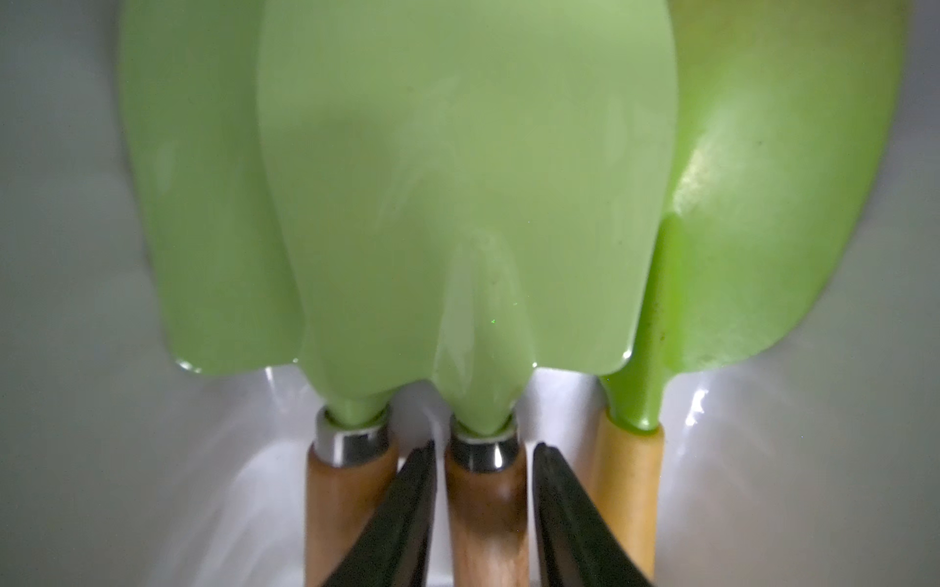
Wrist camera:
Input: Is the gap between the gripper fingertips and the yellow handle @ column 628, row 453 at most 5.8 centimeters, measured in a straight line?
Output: yes
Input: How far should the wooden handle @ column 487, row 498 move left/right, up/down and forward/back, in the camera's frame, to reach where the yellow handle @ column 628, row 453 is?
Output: 3.7 centimeters right, then 0.7 centimeters up, then 0.7 centimeters forward
